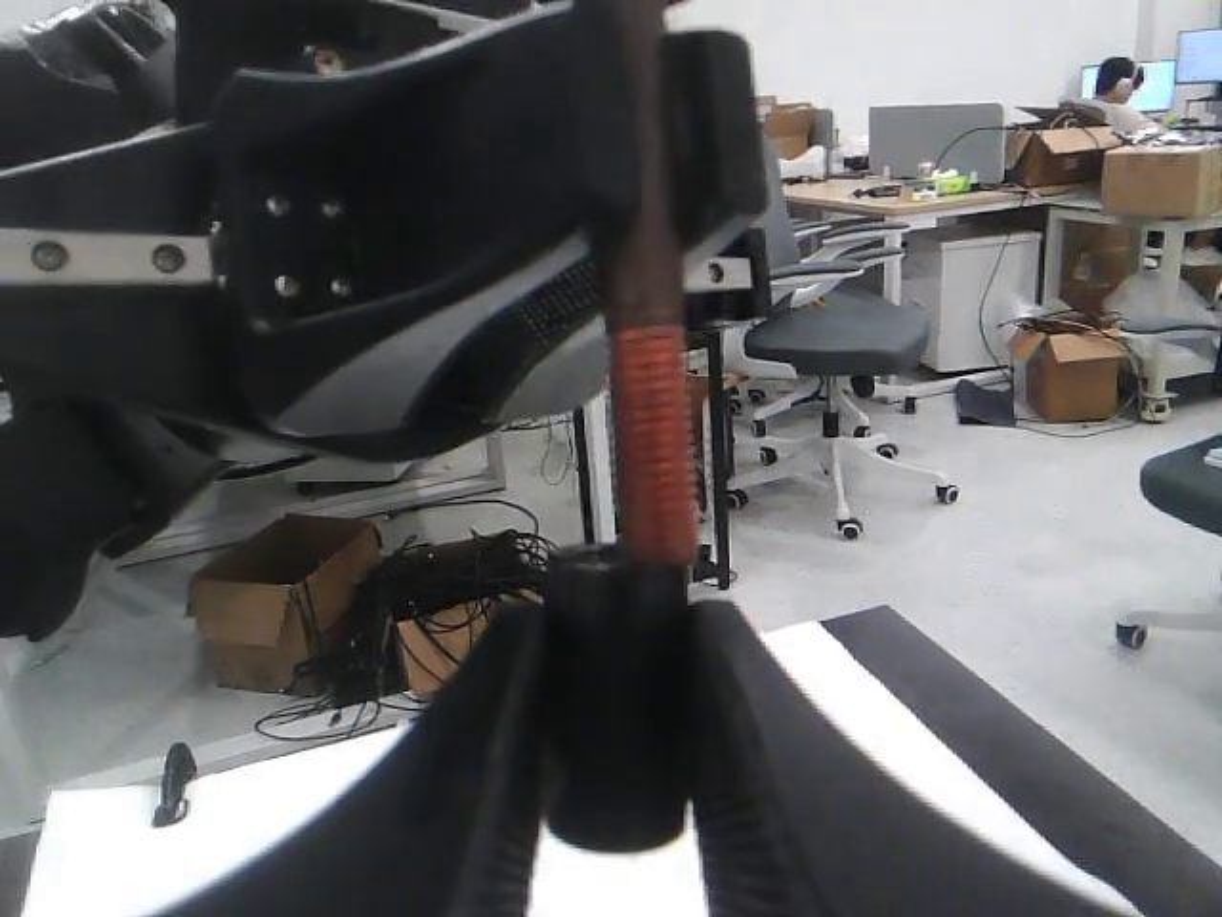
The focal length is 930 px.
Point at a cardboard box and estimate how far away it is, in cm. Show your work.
Pixel: (270, 602)
Edge pixels: (189, 597), (345, 608)
Span in the image = √((345 - 189)² + (608 - 597)²) = 156 px
Actual span ≈ 33.5 cm
Distance from the camera = focal length · actual span / span in the image = 930 · 33.5 / 156 = 199.7 cm
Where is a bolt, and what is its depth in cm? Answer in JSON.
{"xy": [48, 256], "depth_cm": 13.9}
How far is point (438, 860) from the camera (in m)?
0.066
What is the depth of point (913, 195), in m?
3.517
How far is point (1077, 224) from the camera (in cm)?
343.4
